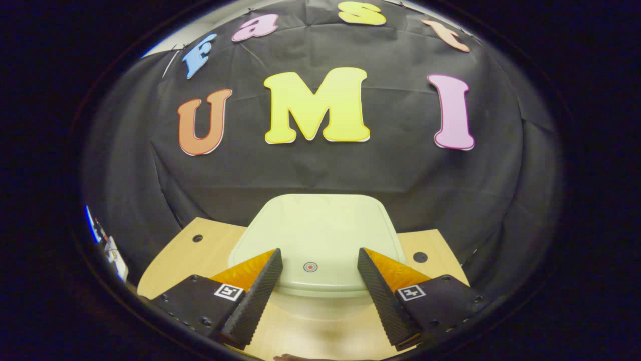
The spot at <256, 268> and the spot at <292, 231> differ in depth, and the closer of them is the spot at <256, 268>.
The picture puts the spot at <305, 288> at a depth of 0.125m.
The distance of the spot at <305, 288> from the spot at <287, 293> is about 0.022m.
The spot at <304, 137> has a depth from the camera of 0.479m.
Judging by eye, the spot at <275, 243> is 0.177m from the camera.
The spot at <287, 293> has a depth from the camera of 0.124m.
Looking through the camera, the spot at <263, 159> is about 0.514m away.
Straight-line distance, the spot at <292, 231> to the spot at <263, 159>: 0.394m.
